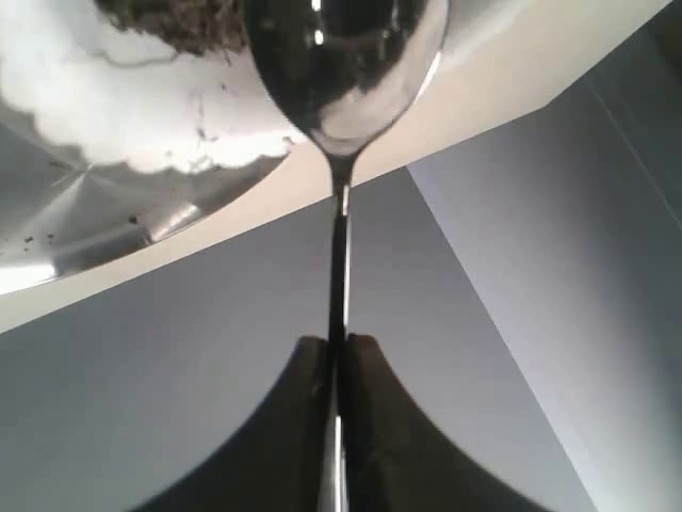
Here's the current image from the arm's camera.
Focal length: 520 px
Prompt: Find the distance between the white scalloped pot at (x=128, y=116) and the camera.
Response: 10.5 cm

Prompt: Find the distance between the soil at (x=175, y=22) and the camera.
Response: 11.6 cm

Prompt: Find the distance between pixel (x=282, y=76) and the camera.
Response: 10.3 cm

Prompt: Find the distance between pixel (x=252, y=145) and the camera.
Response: 13.8 cm

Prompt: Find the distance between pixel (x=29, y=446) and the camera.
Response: 71.1 cm

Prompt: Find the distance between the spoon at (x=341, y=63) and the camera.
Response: 10.2 cm

